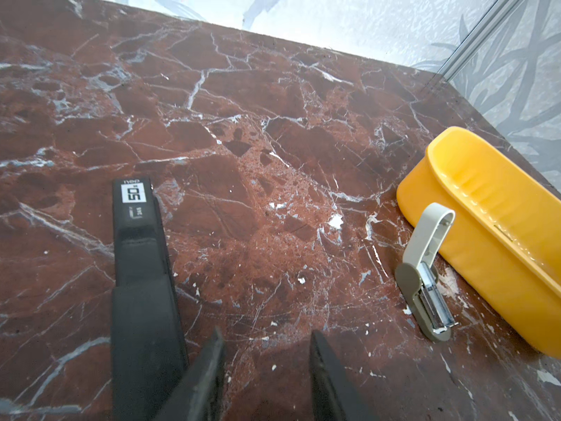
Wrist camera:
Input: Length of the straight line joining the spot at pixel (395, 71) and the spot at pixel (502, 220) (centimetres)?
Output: 38.1 centimetres
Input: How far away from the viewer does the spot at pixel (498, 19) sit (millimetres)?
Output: 607 millimetres
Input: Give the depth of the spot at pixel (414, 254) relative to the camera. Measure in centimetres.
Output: 22.3 centimetres
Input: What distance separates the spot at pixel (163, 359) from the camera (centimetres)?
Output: 9.5 centimetres
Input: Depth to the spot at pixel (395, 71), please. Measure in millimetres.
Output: 559 millimetres
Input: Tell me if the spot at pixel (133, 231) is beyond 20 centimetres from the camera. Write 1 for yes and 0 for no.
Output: 0
